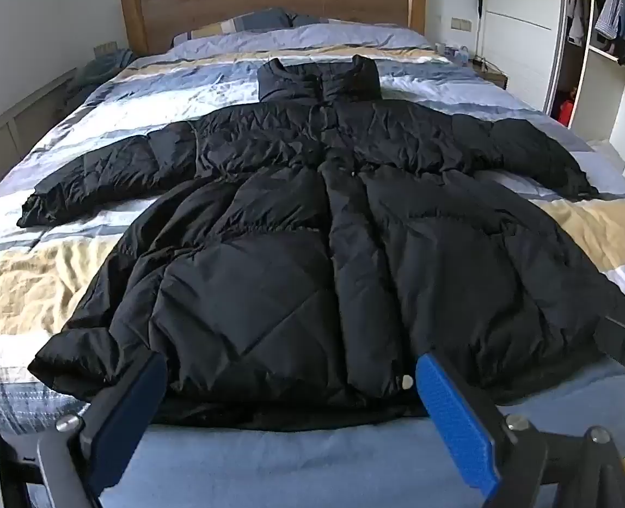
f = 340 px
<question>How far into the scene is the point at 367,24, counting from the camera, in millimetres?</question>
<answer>1590 millimetres</answer>
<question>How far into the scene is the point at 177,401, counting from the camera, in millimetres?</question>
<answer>215 millimetres</answer>
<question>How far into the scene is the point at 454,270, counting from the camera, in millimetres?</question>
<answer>287 millimetres</answer>
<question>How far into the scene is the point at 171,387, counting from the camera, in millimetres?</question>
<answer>213 millimetres</answer>
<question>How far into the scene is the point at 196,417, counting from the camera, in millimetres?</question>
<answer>216 millimetres</answer>
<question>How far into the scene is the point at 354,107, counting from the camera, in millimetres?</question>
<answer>654 millimetres</answer>
